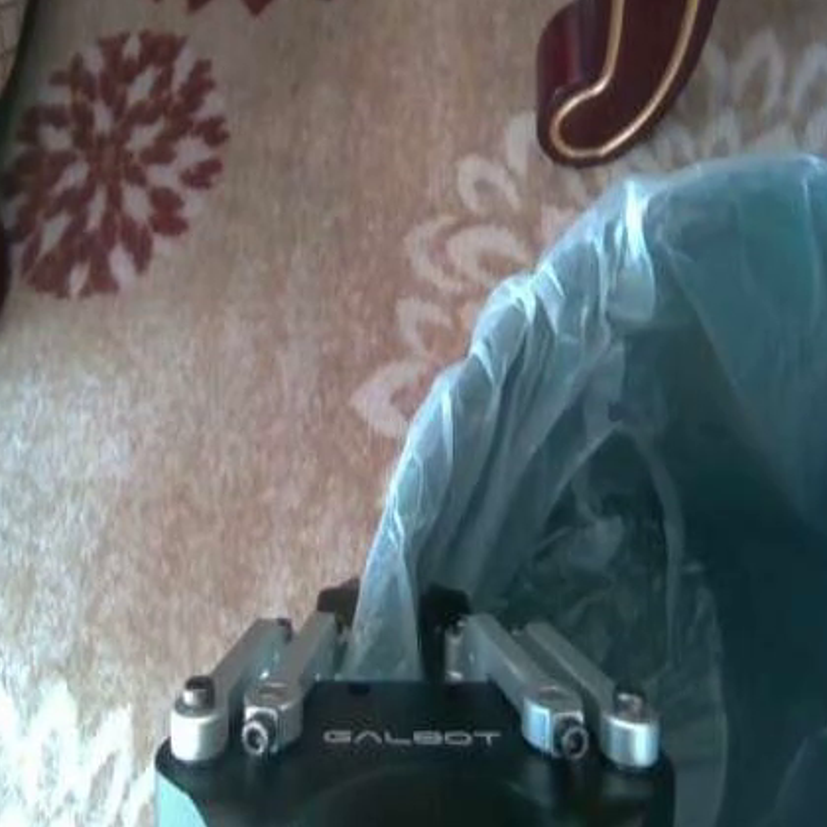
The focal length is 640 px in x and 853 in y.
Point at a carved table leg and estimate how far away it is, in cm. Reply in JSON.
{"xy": [627, 38], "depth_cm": 37.3}
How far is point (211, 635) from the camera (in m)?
0.384
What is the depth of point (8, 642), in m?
0.411
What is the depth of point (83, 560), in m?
0.416
